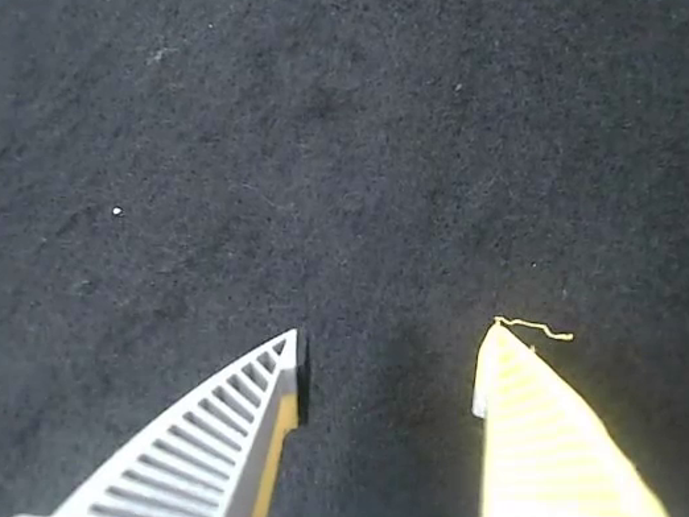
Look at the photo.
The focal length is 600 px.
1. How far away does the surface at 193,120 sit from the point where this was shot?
I'd say 6.8 in.
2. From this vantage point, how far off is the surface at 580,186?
I'd estimate 6.2 in.
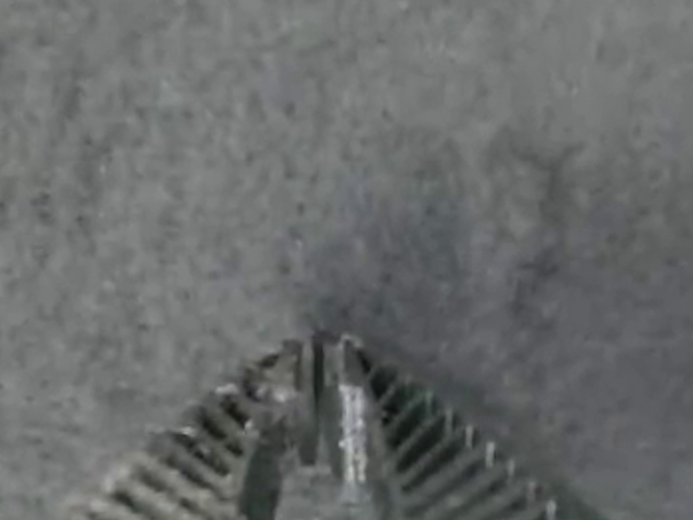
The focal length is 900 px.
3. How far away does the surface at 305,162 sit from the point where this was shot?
I'd say 4.5 in.
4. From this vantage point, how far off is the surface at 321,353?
I'd estimate 4.7 in.
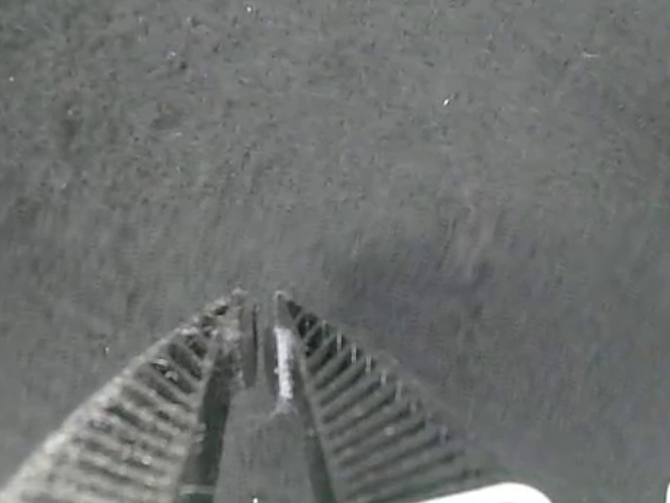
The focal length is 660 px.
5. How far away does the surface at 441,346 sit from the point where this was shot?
I'd say 6.4 in.
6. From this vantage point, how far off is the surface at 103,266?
I'd estimate 5.8 in.
